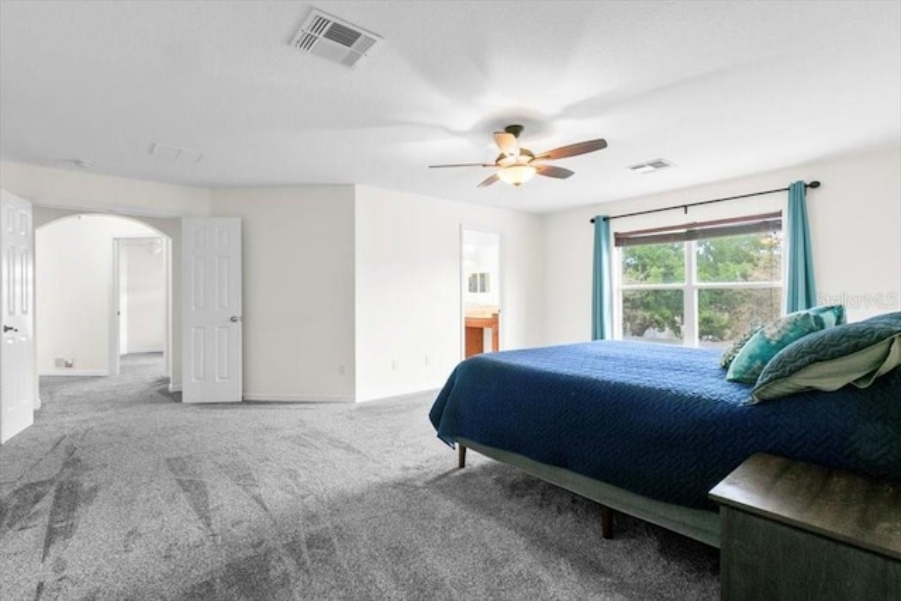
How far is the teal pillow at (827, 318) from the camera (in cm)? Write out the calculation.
Edges: (812, 320), (845, 312)
Actual size ~ 15.4 cm
Size in the image = sqrt((845 - 812)**2 + (320 - 312)**2) = 34 px
Focal length ~ 440 px
Distance from the camera = focal length * actual size / size in the image = 440 * 15.4 / 34 = 199.3 cm
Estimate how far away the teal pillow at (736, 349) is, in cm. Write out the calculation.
Edges: (758, 325), (722, 368)
Actual size ~ 29.6 cm
Size in the image = sqrt((758 - 722)**2 + (368 - 325)**2) = 56 px
Distance from the camera = focal length * actual size / size in the image = 440 * 29.6 / 56 = 232.6 cm
